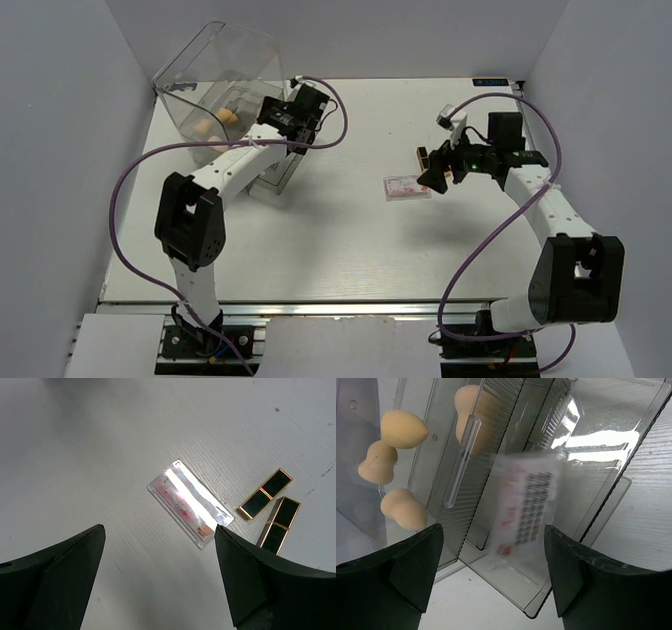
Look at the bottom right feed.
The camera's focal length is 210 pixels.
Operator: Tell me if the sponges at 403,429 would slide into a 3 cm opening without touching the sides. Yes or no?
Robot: No
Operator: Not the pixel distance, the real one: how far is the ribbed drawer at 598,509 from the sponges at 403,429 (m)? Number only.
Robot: 0.239
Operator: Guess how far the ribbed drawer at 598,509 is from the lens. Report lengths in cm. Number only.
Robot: 25.2
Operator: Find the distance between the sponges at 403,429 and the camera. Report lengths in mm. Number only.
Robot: 209
